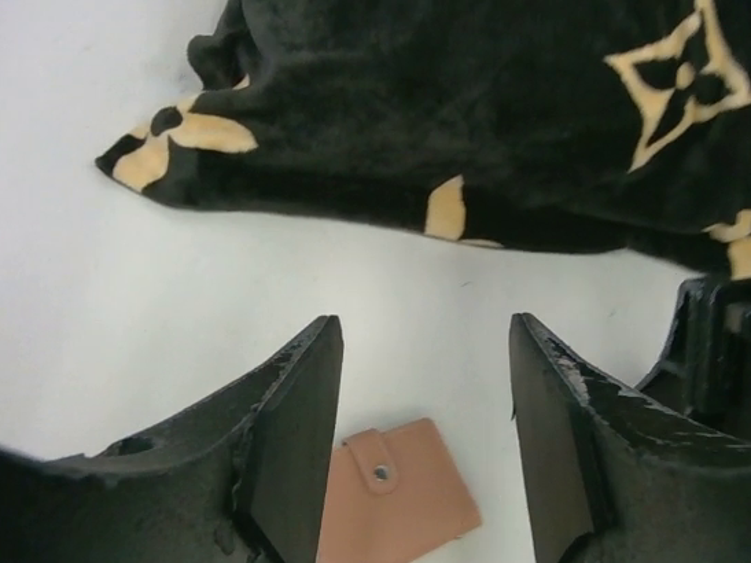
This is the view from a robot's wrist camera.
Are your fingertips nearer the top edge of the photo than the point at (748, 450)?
yes
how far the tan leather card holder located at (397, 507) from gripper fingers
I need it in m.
0.251 m
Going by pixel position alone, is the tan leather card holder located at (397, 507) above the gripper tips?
no
